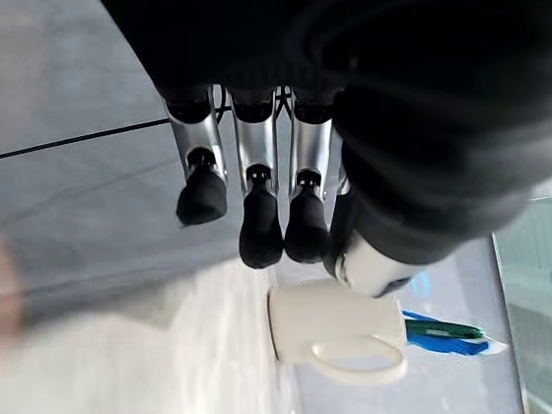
- Let me know the depth of pixel (319,103).
A. 0.057 meters B. 0.115 meters
- B.
- How far away from the viewer does pixel (103,331) sit?
A. 0.129 meters B. 0.076 meters
- B.
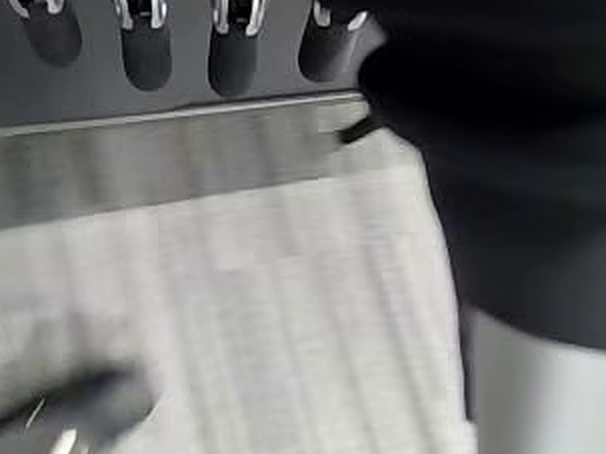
- Let me know the depth of pixel (175,141).
A. 0.328 meters B. 0.691 meters C. 0.226 meters D. 0.476 meters
- B.
- How far away from the viewer does pixel (433,271) sit?
A. 0.829 meters B. 1.314 meters C. 0.522 meters D. 0.329 meters
- A.
